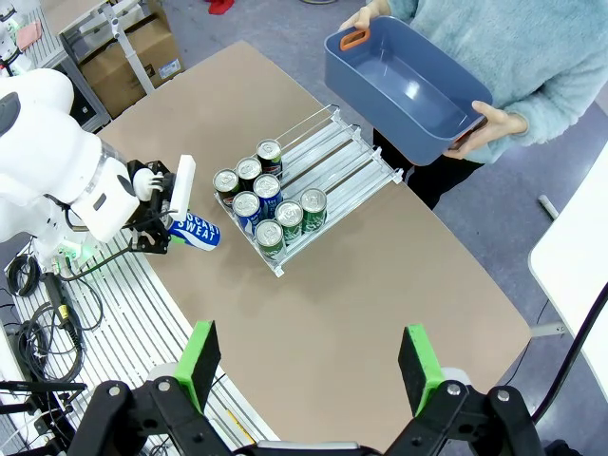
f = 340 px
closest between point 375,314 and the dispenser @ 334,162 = Point 375,314.
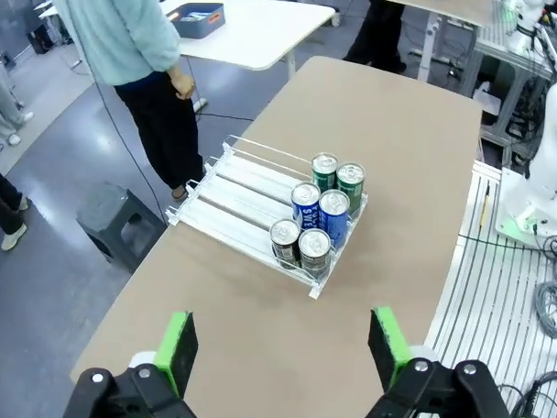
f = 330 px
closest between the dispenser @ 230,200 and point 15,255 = The dispenser @ 230,200.
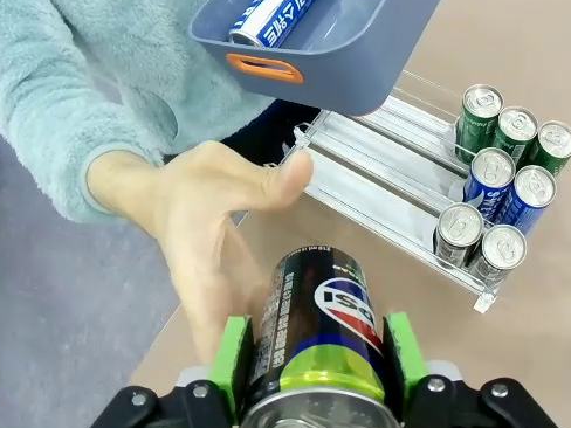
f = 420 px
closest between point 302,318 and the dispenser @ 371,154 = Point 302,318.
